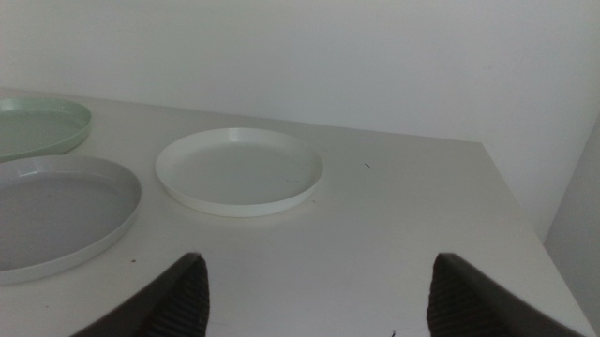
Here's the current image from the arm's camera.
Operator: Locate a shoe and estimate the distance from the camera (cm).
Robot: There isn't a shoe in this view.
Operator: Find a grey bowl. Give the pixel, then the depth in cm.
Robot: 56,211, 40.3 cm
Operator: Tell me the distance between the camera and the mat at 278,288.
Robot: This photo doesn't show any mat.
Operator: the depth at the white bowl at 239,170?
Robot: I'd estimate 49.7 cm.
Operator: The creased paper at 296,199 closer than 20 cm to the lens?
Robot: No creased paper in view, so I can't say.
